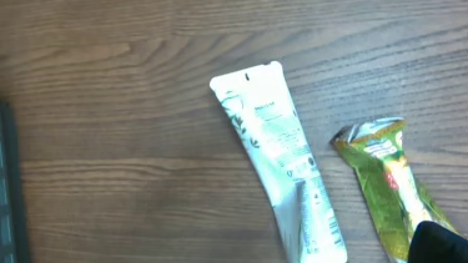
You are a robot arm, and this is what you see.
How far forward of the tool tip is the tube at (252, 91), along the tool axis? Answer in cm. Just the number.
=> 26.9
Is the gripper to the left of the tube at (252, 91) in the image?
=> Yep.
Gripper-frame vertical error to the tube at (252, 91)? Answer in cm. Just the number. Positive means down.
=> 8.5
